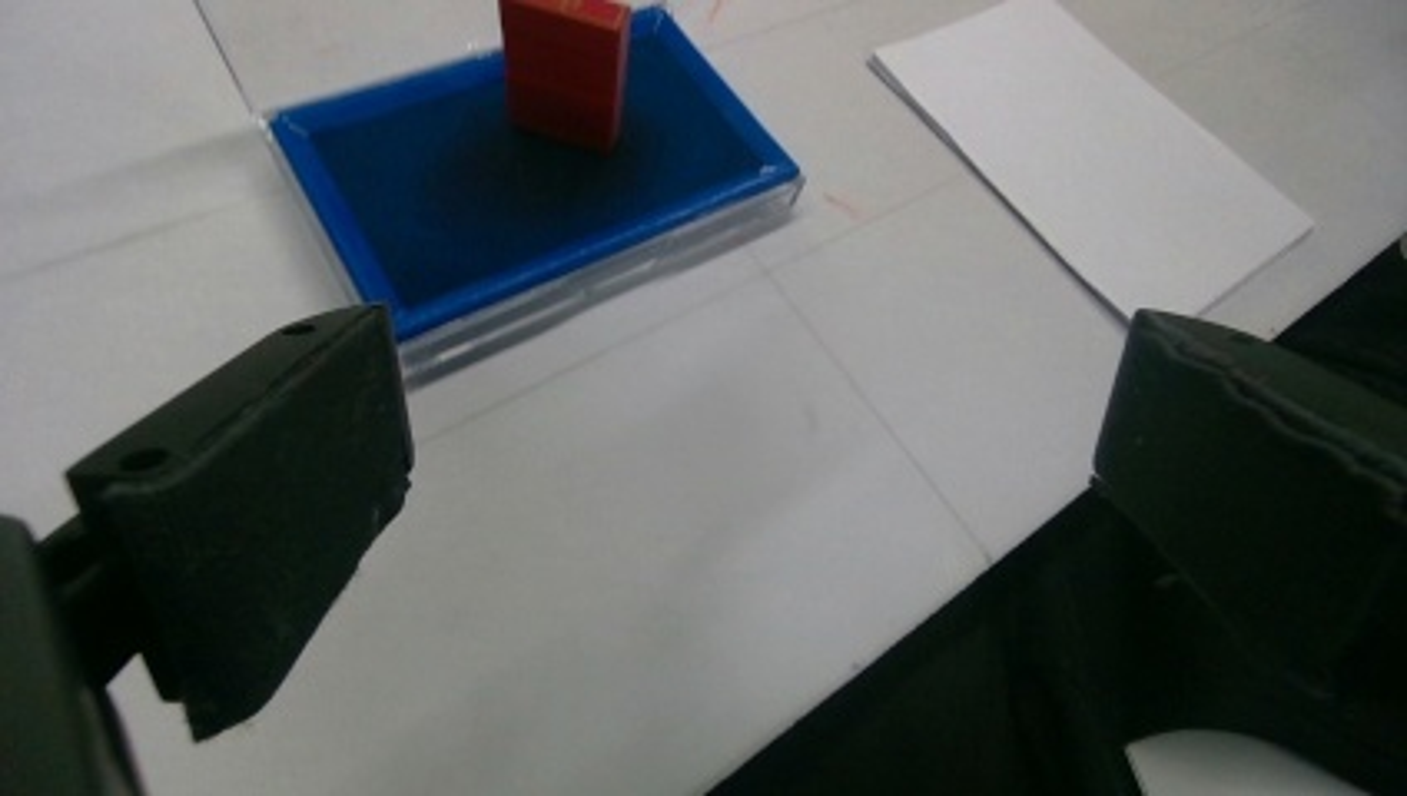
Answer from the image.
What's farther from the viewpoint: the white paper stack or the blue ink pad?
The white paper stack.
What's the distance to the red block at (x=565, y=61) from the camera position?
0.191 metres.
